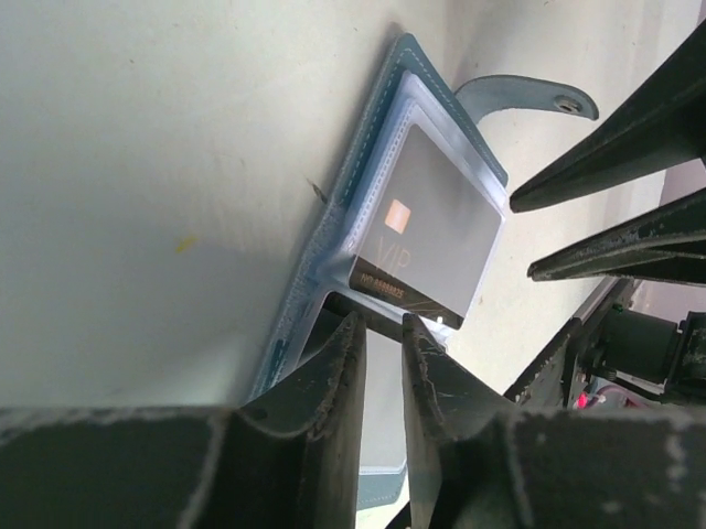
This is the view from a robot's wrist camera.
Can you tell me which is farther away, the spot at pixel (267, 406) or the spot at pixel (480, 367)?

the spot at pixel (480, 367)

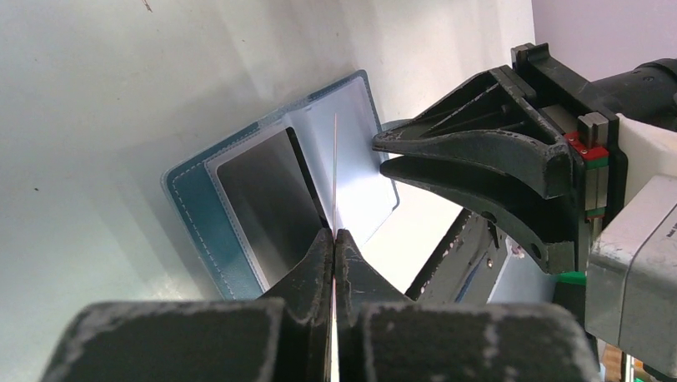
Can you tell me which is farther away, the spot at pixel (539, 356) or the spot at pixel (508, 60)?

the spot at pixel (508, 60)

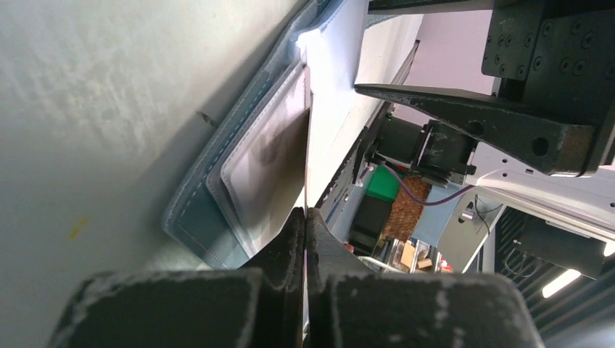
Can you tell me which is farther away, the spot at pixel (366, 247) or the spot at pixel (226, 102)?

the spot at pixel (366, 247)

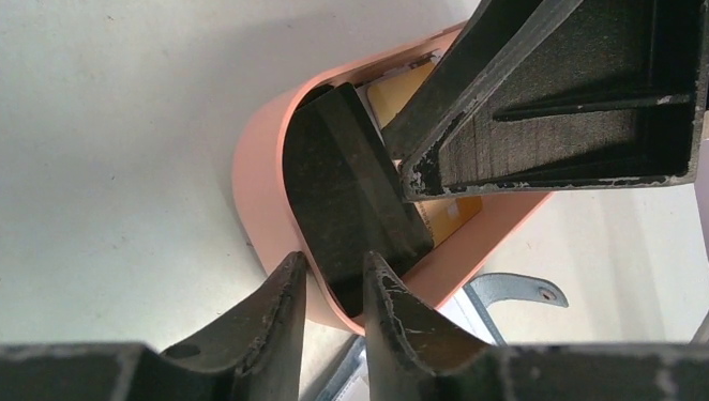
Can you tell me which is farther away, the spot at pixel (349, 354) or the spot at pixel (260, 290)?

the spot at pixel (349, 354)

